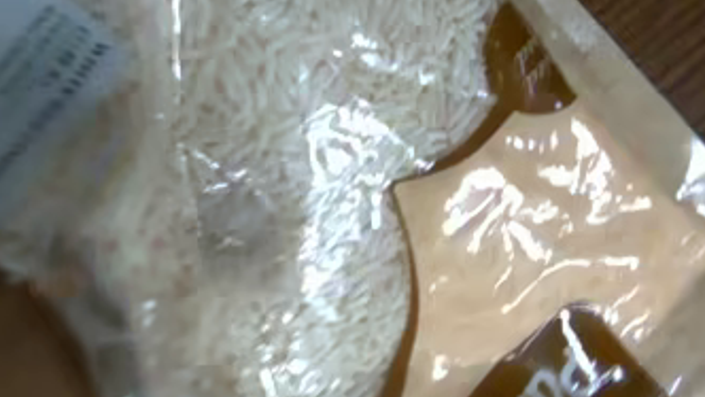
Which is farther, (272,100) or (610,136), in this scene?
(610,136)

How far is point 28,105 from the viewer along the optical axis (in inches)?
4.27

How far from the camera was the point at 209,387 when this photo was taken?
12.7 centimetres

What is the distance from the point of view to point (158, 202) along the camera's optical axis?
0.382ft

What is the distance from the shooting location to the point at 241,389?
0.13 metres

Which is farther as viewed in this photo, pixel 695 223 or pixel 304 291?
pixel 695 223

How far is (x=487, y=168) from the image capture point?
0.14 meters

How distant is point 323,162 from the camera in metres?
0.13

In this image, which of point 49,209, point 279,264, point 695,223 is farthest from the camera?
point 695,223

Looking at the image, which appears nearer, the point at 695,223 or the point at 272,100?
the point at 272,100

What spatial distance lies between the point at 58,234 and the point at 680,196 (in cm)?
13.0

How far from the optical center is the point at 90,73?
110 mm

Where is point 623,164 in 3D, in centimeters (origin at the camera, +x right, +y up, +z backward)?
(5.6, 0.7, -15.0)

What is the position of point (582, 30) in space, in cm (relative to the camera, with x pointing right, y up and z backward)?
(4.6, 3.4, -14.3)

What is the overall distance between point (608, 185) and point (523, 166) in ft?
0.07

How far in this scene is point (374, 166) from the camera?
0.435 feet

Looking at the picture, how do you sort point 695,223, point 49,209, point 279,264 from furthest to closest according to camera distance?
point 695,223 > point 279,264 > point 49,209

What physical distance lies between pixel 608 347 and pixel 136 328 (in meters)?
0.10

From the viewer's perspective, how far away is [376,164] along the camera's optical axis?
0.13 m

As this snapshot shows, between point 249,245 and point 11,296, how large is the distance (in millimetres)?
59

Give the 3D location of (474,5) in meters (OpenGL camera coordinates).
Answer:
(0.023, 0.036, -0.132)

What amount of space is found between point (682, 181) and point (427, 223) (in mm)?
61

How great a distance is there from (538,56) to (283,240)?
0.202ft
